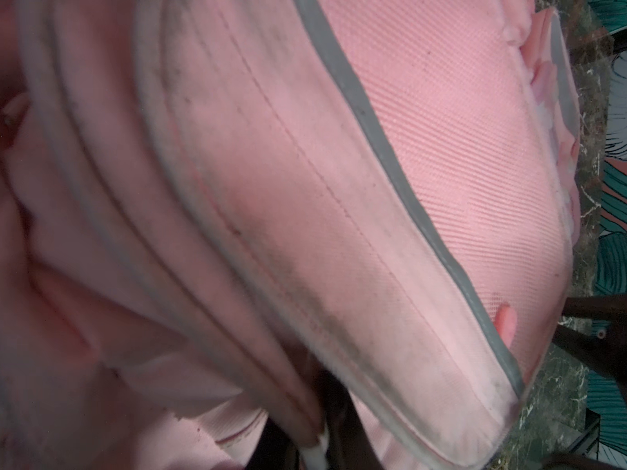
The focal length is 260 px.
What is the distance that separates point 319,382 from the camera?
0.244 feet

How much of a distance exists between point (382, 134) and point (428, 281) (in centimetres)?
4.8

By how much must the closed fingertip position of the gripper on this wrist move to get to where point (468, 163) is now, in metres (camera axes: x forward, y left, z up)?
(0.003, -0.060, 0.073)

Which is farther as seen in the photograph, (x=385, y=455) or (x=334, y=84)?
(x=385, y=455)

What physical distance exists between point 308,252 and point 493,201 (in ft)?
0.288

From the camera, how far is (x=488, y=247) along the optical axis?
0.110 m

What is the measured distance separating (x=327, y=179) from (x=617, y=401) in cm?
84.5

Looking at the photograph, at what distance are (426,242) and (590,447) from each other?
79.2cm

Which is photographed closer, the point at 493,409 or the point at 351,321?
the point at 351,321

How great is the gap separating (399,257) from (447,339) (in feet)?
0.129

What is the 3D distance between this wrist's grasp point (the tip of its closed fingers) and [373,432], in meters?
0.033

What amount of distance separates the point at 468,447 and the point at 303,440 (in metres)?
0.084

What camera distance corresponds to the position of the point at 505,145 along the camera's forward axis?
0.112 metres

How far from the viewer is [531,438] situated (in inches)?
16.01

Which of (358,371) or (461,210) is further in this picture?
(461,210)

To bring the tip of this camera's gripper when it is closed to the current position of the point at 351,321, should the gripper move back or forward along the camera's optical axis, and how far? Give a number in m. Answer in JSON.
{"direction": "back", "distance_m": 0.019}

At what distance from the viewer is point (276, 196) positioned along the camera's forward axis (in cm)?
6.1

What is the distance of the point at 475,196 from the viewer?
0.336 ft

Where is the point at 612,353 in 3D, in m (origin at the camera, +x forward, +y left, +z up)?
(0.155, -0.171, -0.063)

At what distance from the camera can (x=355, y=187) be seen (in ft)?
0.230

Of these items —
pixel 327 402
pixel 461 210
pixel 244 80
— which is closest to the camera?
pixel 244 80

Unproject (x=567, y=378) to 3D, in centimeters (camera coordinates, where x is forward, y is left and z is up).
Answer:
(46.8, -43.9, -23.2)

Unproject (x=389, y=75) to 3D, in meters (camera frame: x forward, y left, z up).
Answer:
(0.076, -0.022, 0.044)

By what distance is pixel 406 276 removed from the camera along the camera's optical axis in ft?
0.277

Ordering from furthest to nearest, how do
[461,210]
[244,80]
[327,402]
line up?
[461,210]
[327,402]
[244,80]

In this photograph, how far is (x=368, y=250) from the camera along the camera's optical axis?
0.076 meters

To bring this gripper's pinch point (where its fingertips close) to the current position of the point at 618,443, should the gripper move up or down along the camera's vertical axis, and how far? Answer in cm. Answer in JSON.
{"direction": "down", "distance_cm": 34.4}
